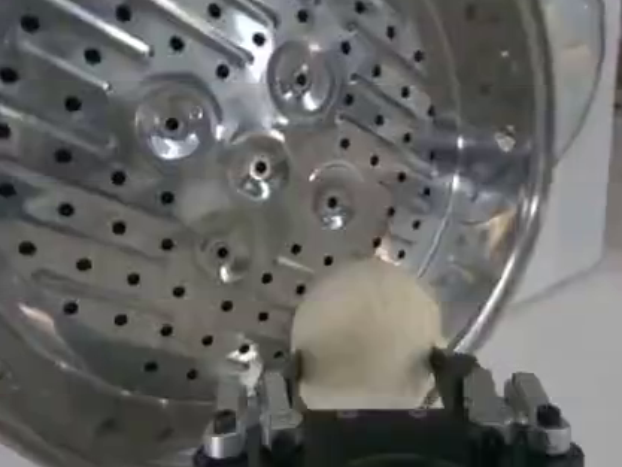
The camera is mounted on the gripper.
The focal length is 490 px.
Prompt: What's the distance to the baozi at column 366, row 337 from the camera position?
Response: 19.7 centimeters

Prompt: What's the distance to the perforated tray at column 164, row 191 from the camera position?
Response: 24.8 centimeters

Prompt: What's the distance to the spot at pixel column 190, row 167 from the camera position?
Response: 24.8 centimeters

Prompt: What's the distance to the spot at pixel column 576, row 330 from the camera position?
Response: 57.6 centimeters

